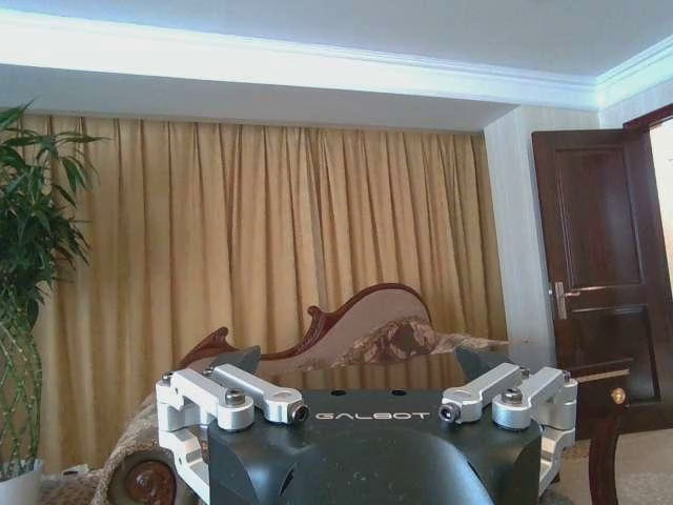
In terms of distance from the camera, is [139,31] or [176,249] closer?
[139,31]

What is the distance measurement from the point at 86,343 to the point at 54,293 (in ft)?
1.248

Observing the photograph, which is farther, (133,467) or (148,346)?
(148,346)

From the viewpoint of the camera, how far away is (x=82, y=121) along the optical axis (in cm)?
277.1

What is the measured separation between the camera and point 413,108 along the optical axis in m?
2.909

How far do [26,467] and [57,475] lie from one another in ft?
2.275

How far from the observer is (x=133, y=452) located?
4.508 ft

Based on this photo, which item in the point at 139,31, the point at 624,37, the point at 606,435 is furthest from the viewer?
the point at 624,37

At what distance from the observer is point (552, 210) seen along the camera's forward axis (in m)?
2.734

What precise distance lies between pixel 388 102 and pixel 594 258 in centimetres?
171.8

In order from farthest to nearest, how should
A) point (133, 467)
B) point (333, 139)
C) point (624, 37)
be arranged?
point (333, 139) > point (624, 37) > point (133, 467)

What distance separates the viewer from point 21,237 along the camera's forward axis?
1975 mm

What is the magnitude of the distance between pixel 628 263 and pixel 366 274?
1818mm

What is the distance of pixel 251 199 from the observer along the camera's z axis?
121.44 inches

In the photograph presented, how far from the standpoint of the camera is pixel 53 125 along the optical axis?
272.0 cm

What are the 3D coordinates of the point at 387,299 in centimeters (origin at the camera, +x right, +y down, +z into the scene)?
(32.2, 27.0, 271.5)

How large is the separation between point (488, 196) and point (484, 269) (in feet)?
2.181

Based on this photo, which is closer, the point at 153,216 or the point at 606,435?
the point at 606,435

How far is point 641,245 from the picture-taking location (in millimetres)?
2780

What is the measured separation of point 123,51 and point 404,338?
218.2 cm

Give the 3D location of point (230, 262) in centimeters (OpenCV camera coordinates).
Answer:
(-77.7, 3.2, 299.5)

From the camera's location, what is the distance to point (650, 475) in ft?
6.961

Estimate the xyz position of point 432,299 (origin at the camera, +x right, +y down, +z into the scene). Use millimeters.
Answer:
(794, 347, 3487)
